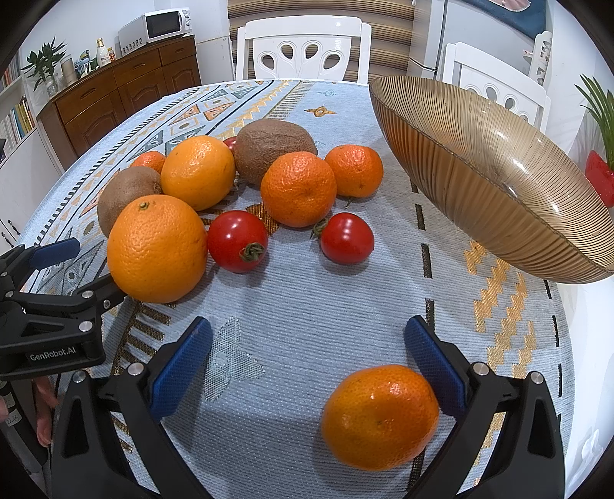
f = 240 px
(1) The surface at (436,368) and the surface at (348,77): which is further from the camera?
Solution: the surface at (348,77)
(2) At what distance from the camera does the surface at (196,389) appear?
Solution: roughly 9.4 centimeters
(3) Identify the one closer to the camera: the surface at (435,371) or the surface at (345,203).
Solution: the surface at (435,371)
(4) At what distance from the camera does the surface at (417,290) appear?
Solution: roughly 12.6 centimeters
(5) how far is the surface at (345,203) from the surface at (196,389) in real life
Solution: roughly 15.2 centimeters
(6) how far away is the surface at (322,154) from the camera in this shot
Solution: roughly 20.7 centimeters
